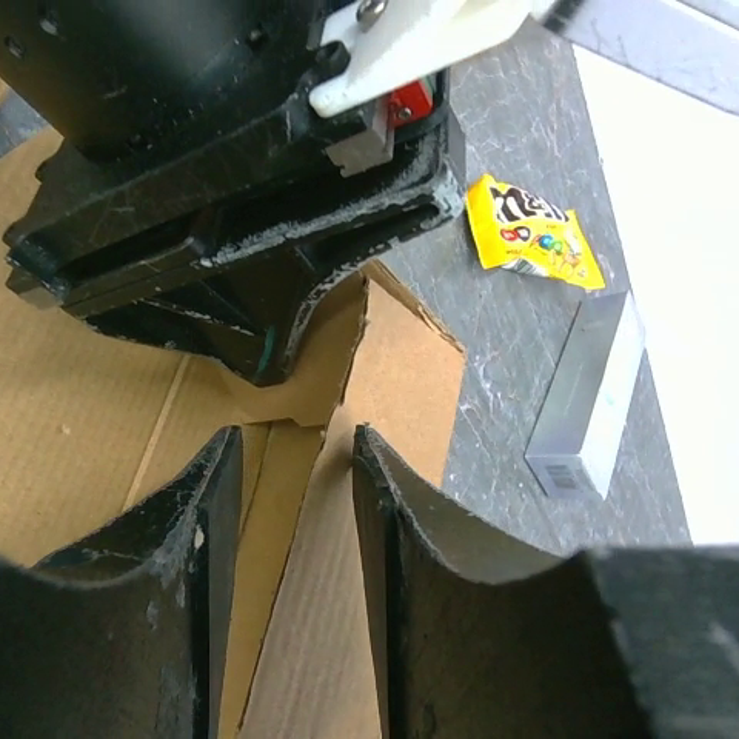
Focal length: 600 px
<question>After a quarter turn to the left, which edge would the grey bar be closer to, the top or bottom?
[a] top
[b] bottom</question>
<answer>a</answer>
<question>Sweeping a ruler's edge bottom-to-top across the picture, which object does it meet first, the yellow candy packet located at x=531, y=233 or the grey bar?
[a] the yellow candy packet
[b] the grey bar</question>
<answer>b</answer>
<question>If the left half of the photo were blacked out, could you still see the yellow candy packet located at x=531, y=233?
[a] no
[b] yes</question>
<answer>b</answer>
